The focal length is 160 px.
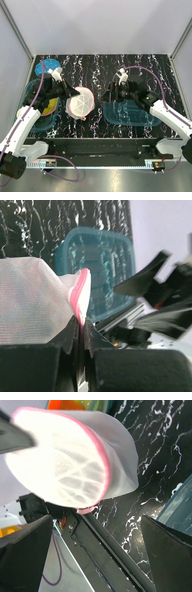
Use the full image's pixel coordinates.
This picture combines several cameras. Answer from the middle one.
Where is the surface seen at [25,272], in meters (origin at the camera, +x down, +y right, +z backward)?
(-0.029, -0.086, -0.184)

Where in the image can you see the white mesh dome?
(15,308)

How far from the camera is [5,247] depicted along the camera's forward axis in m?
0.311

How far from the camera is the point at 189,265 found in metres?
0.269

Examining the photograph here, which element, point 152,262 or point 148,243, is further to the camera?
point 148,243

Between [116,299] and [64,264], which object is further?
[116,299]

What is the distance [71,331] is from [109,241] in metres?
0.569

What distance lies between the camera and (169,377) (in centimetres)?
3.1

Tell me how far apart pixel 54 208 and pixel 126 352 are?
0.461 meters

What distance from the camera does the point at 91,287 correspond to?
0.537 metres

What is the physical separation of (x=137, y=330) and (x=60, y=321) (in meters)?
0.475

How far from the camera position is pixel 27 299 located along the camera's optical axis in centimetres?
17.0

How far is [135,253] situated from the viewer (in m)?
0.828

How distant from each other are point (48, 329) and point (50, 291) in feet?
0.142

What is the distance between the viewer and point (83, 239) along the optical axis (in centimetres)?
50.0

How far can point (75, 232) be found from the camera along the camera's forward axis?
364 mm

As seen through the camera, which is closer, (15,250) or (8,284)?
(8,284)

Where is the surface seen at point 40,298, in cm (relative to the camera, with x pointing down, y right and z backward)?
(0.3, -6.2, -17.1)
